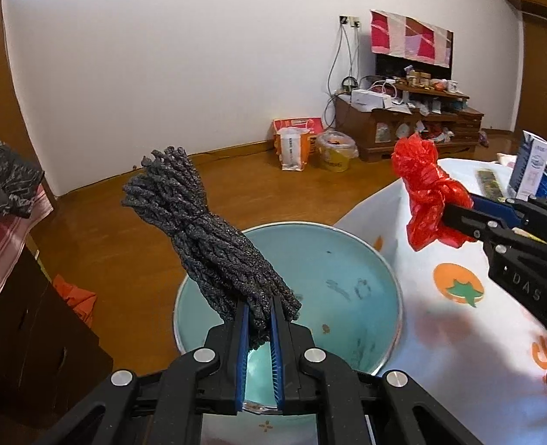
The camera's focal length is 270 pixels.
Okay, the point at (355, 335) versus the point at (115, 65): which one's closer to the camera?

The point at (355, 335).

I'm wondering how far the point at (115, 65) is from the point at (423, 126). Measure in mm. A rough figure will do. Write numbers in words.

Two thousand two hundred seventy-six millimetres.

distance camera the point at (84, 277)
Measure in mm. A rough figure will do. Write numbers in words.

One thousand fifty-six millimetres.

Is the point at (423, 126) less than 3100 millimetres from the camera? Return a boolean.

True

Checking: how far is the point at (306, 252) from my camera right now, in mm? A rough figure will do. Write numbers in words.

Three hundred thirty-eight millimetres.

